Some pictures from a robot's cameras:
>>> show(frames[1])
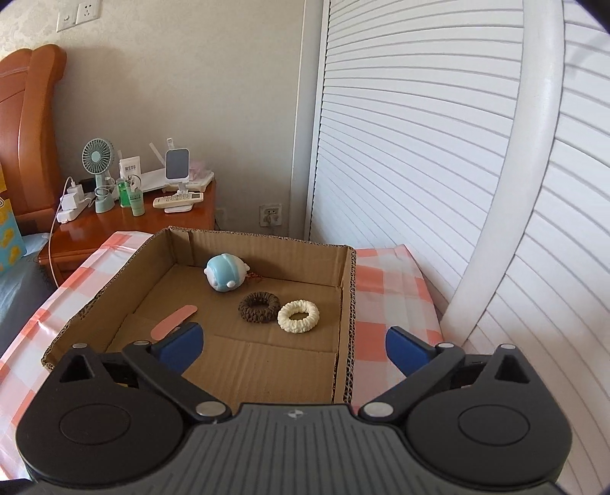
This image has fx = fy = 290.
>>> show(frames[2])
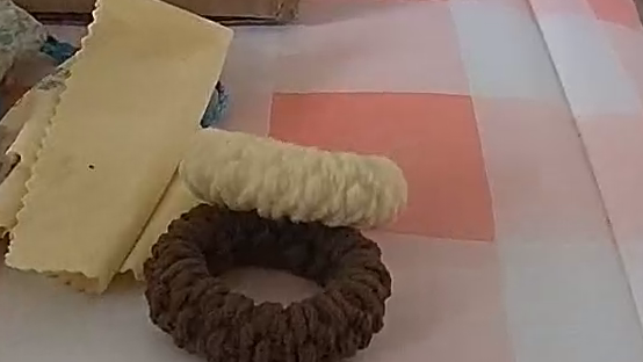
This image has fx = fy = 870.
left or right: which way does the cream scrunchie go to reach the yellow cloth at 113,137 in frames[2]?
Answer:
left
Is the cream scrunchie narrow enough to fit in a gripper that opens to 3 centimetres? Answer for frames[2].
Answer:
Yep.
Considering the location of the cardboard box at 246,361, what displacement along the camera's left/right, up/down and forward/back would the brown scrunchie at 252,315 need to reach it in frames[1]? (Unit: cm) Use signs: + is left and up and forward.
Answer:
[0.2, -4.0, -3.8]
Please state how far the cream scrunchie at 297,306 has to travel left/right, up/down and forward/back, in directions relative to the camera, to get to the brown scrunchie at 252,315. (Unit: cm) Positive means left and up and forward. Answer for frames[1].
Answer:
[4.8, -0.8, -1.5]
